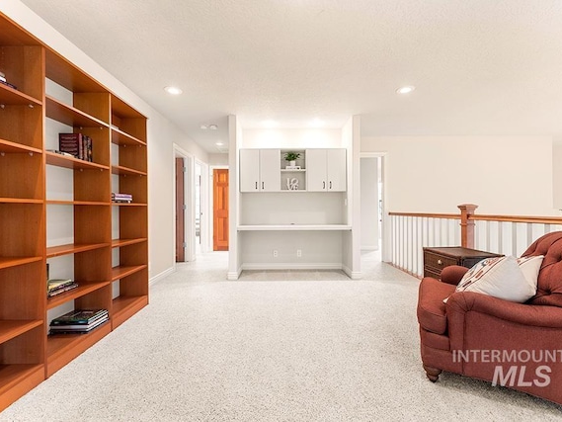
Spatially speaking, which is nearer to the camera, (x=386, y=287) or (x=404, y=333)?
(x=404, y=333)

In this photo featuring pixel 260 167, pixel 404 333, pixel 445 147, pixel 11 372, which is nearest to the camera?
pixel 11 372

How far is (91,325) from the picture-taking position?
7.35 feet

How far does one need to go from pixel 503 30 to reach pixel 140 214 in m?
3.68

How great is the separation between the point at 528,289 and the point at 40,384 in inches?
111

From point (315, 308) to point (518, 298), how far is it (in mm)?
1803

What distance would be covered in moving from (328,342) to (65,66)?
2.80 meters

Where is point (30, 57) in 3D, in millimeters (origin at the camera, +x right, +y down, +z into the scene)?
(-1570, -959, 1801)

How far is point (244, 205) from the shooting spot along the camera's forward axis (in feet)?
16.2

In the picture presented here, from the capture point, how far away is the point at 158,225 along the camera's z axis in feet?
13.5

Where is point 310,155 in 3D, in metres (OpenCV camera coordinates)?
(0.48, -0.88, 4.57)

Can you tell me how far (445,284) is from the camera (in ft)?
7.14

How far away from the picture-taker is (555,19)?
81.3 inches

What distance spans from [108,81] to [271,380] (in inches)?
123

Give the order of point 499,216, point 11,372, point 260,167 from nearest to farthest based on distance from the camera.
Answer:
point 11,372 → point 499,216 → point 260,167

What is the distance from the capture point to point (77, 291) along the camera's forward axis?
2181 millimetres

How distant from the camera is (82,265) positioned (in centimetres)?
252

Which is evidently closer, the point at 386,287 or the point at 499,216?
the point at 499,216

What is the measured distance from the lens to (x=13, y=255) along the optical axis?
1.78m

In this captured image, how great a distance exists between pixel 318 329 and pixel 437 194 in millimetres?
4427

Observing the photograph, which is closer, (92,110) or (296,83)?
(92,110)

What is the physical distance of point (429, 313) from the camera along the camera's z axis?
1637 millimetres

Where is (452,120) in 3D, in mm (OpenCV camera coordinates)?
(2750, -1453, 4559)
